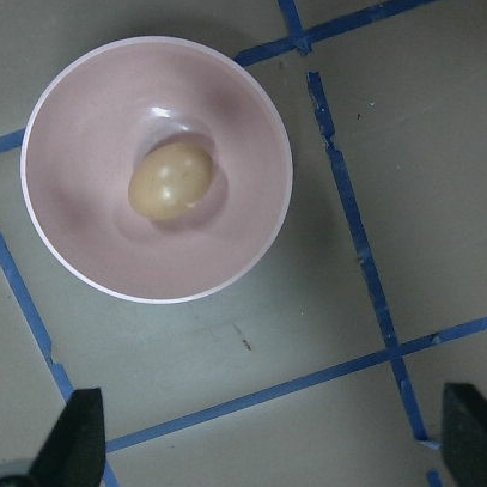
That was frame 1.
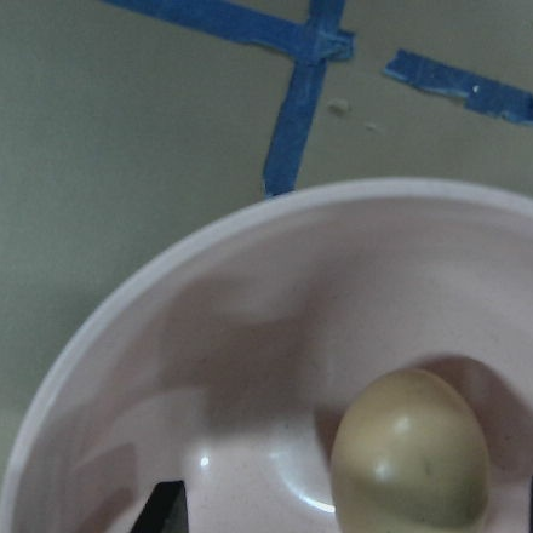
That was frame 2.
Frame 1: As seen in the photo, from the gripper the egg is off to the left.
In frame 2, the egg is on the right.
